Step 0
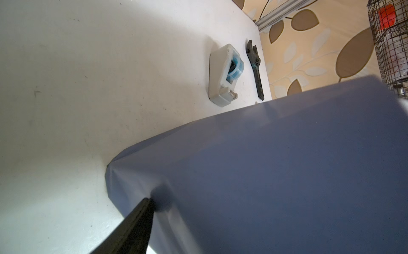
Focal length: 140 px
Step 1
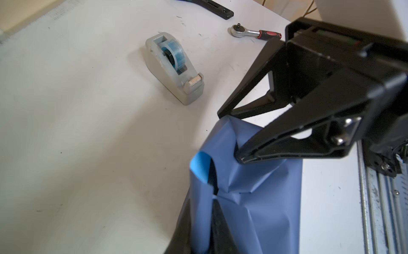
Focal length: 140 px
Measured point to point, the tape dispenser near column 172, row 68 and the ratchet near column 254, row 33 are 10.4 in apart.
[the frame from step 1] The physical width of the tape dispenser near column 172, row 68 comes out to 2.6 in.
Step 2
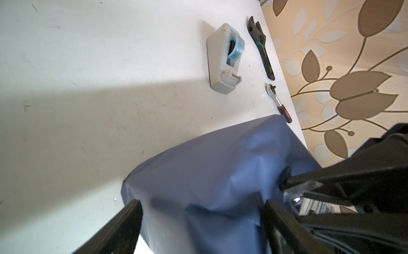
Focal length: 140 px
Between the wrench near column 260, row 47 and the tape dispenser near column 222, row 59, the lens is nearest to the tape dispenser.
